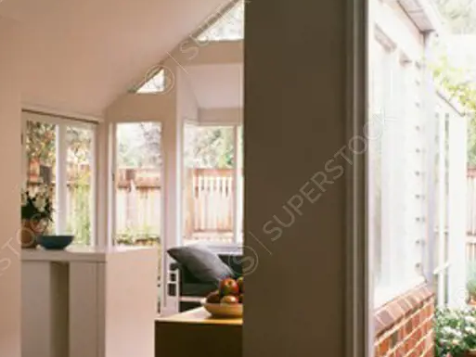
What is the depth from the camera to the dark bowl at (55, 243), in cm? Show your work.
Edge pixels: (37, 241), (73, 242)
Real size parallel to the image plane ~ 22.1 cm
Size in the image = sqrt((73 - 37)**2 + (242 - 241)**2) = 36 px
Focal length ~ 890 px
Distance = focal length * real size / size in the image = 890 * 22.1 / 36 = 546.4 cm
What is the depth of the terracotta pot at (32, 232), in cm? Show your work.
Edge pixels: (31, 219), (31, 248)
Real size parallel to the image plane ~ 18.9 cm
Size in the image = 248 - 219 = 29 px
Distance = focal length * real size / size in the image = 890 * 18.9 / 29 = 580.0 cm
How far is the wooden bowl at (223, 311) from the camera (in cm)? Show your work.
Edge pixels: (204, 308), (243, 311)
Real size parallel to the image plane ~ 14.6 cm
Size in the image = sqrt((243 - 204)**2 + (311 - 308)**2) = 39 px
Distance = focal length * real size / size in the image = 890 * 14.6 / 39 = 333.2 cm
